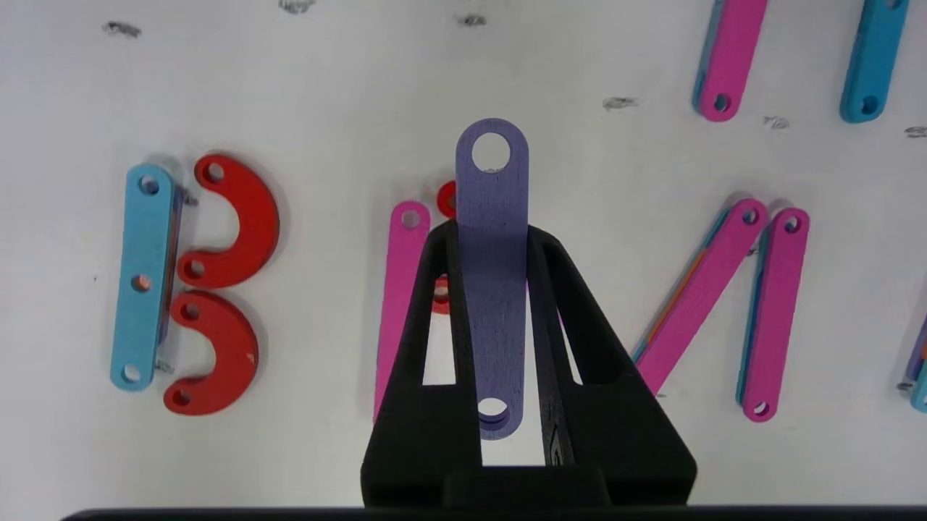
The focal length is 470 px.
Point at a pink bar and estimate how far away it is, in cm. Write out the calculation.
Pixel: (780, 281)
Edges: (756, 421), (792, 208)
Size in the image = √((792 - 756)² + (421 - 208)²) = 216 px
Actual size ≈ 12.8 cm
Depth = focal length × actual size / size in the image = 470 × 12.8 / 216 = 27.9 cm
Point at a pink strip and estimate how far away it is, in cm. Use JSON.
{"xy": [410, 212], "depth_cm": 23.5}
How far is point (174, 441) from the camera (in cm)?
26.3
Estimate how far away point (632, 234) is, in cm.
25.7
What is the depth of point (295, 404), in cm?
26.4
